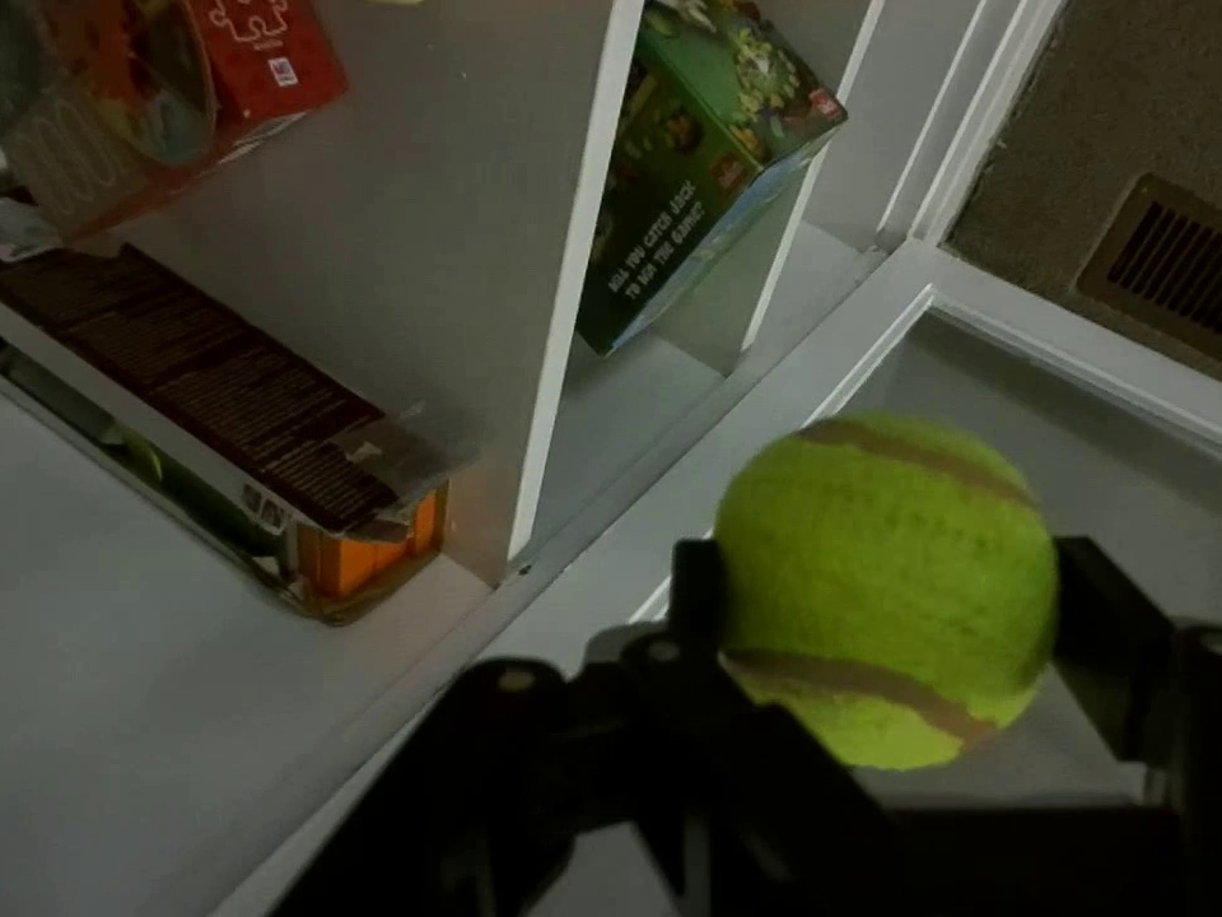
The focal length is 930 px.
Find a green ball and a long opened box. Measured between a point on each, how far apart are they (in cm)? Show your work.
Green ball: pixel (881, 580), depth ≈ 14.1 cm
Long opened box: pixel (189, 380), depth ≈ 48.2 cm
Difference in the image plane ≈ 30.4 cm
Depth difference = 48.2 - 14.1 = 34.1 cm
Distance = √(difference in the image plane² + depth difference²) = √(30.4² + 34.1²) = 45.7 cm
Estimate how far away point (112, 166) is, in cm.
42.3
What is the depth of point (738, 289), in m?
0.705
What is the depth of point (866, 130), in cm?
89.9
